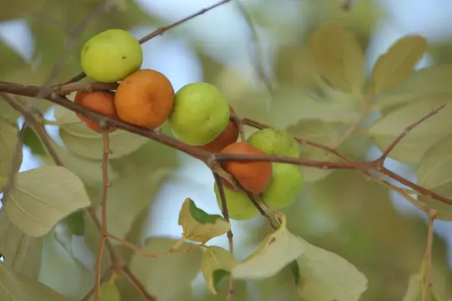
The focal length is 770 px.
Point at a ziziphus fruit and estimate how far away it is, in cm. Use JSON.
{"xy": [199, 113], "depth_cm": 28.5}
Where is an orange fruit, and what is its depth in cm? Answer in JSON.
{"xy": [145, 98], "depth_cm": 27.7}
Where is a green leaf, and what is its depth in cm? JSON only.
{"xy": [93, 138], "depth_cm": 35.2}
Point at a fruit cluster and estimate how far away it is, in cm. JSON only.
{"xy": [187, 121], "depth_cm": 28.7}
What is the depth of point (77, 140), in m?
0.35
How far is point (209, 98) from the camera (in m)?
0.28
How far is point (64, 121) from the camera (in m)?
0.35
